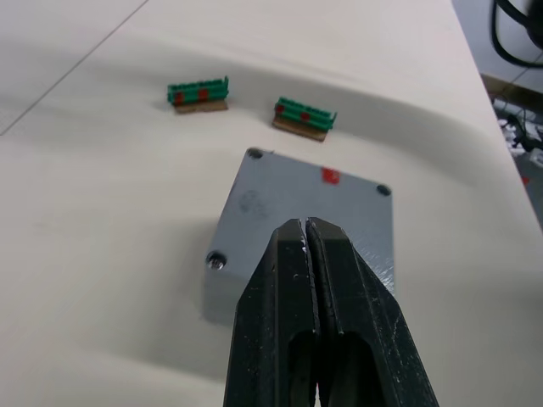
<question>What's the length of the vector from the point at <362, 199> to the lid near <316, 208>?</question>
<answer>24 mm</answer>
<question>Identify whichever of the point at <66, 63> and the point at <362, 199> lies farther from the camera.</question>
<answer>The point at <66, 63></answer>
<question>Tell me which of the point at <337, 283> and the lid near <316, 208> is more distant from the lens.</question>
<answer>The lid near <316, 208></answer>
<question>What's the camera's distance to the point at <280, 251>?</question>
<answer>73 mm</answer>
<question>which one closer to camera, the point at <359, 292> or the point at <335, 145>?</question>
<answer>The point at <359, 292></answer>
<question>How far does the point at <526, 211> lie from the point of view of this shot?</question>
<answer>238 mm</answer>
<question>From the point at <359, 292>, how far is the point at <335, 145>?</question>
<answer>196 mm</answer>
